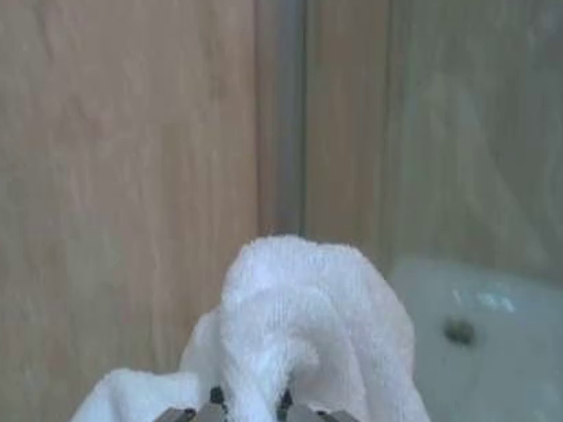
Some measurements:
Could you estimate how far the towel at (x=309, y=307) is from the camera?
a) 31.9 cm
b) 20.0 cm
b
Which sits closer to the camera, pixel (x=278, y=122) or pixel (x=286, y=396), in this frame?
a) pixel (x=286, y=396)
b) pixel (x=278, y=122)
a
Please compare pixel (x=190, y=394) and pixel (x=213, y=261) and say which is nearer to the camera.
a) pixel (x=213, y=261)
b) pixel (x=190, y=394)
b
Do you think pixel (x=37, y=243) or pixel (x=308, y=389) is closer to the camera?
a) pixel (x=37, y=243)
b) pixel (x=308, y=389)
b
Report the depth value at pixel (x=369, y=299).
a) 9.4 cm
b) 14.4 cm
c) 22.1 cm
c
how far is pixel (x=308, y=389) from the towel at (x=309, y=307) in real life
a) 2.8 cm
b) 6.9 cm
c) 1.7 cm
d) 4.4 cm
a
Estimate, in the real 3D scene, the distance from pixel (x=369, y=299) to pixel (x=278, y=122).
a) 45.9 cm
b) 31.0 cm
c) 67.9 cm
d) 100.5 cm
b
